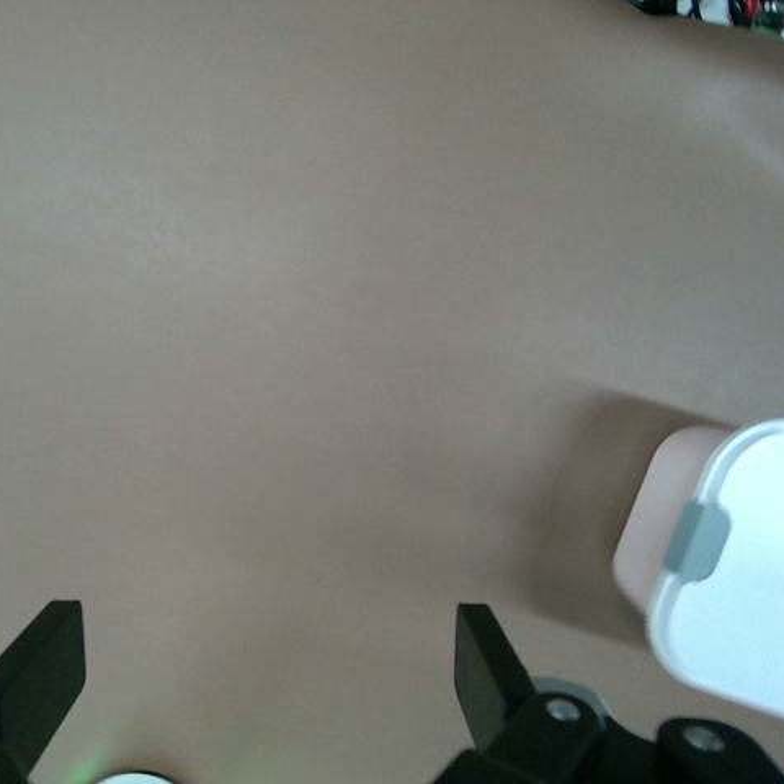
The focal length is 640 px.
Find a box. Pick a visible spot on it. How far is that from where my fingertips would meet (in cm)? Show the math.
Where the fingertips would meet: pixel (269, 638), depth ≈ 16.4 cm
Box: pixel (761, 554), depth ≈ 52.0 cm
Forward = object depth − fingertip depth = 52.0 − 16.4 = 35.6 cm
Right of the fingertips ≈ 38.6 cm
Down from the fingertips ≈ 6.7 cm
Distance = √(forward² + right² + down²) = √(35.6² + 38.6² + 6.7²) = 52.9 cm
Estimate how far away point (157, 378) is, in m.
0.670
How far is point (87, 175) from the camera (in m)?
0.651
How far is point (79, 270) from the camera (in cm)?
66.1
